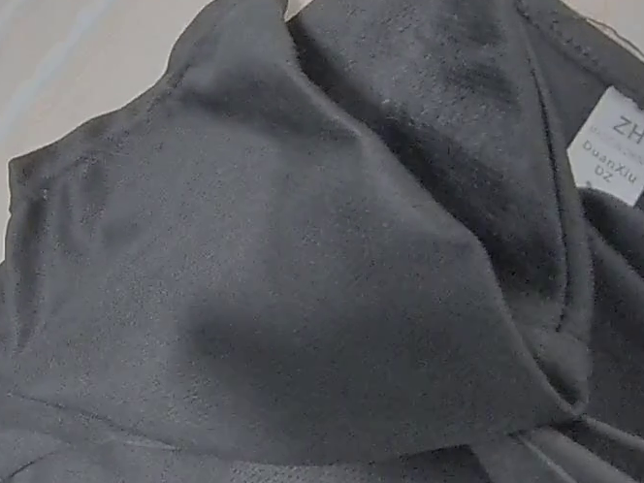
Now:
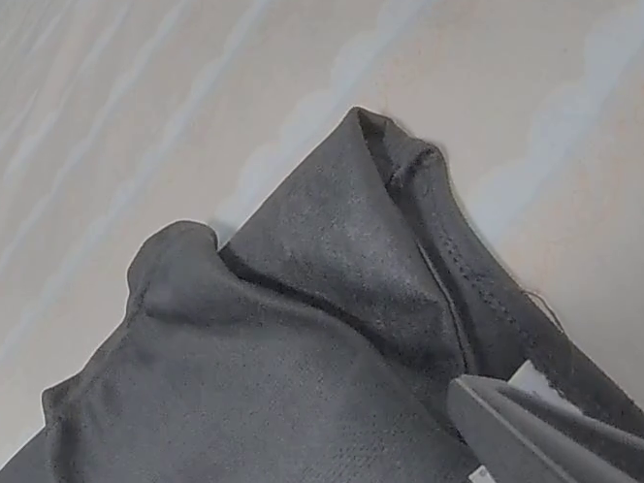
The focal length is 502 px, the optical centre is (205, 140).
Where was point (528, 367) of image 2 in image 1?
[610, 95]
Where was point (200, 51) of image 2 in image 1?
out of view
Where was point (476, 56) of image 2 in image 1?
out of view
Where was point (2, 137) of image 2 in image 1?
out of view
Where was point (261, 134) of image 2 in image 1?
out of view
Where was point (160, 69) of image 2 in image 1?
out of view
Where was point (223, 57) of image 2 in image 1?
out of view
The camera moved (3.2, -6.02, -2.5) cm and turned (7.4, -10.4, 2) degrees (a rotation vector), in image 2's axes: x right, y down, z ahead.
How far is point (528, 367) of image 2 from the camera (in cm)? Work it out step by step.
In image 1: (610, 95)
Lens distortion: too large to triangulate
Depth ≈ 10.7 cm
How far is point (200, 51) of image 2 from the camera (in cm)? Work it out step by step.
In image 1: out of view, so can't triangulate
Depth ≈ 27.4 cm
